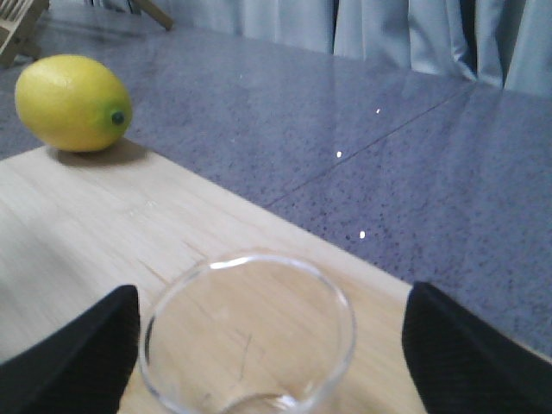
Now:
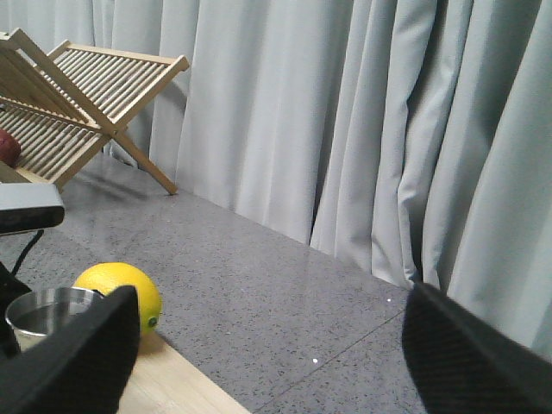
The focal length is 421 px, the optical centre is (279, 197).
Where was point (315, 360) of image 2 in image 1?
[339, 154]
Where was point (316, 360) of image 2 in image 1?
[340, 154]
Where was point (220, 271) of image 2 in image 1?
[223, 88]
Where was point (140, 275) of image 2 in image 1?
[91, 65]
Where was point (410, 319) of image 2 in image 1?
on the gripper
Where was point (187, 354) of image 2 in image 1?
[181, 164]
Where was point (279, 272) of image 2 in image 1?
[295, 81]
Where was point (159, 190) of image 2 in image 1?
[154, 27]
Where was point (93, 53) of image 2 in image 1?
out of view
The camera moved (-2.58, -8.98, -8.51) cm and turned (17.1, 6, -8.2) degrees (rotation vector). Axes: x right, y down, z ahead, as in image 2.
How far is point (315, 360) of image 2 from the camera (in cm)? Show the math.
Same point in image 1: (339, 154)
Lens distortion: small
Without the rotation = (339, 154) rotated by (-17.1, -6, 8.2) degrees = (291, 286)
Disparity in y = 286 - 360 = -74 px
Pixels from centre = 286 - 197 = 89 px
Depth = (focal length * move down - pixels from centre * move ahead) / disparity = (421 * (-8.98) - 89 * (-8.51)) / (-74) = (-3780.58 - (-757.39)) / (-74) = -3023.19 / (-74) = 40.9 cm
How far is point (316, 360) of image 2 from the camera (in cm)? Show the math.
Same point in image 1: (340, 154)
Lens distortion: small
Without the rotation = (340, 154) rotated by (-17.1, -6, 8.2) degrees = (292, 286)
Disparity in y = 286 - 360 = -74 px
Pixels from centre = 286 - 197 = 89 px
Depth = (focal length * move down - pixels from centre * move ahead) / disparity = (421 * (-8.98) - 89 * (-8.51)) / (-74) = (-3780.58 - (-757.39)) / (-74) = -3023.19 / (-74) = 40.9 cm
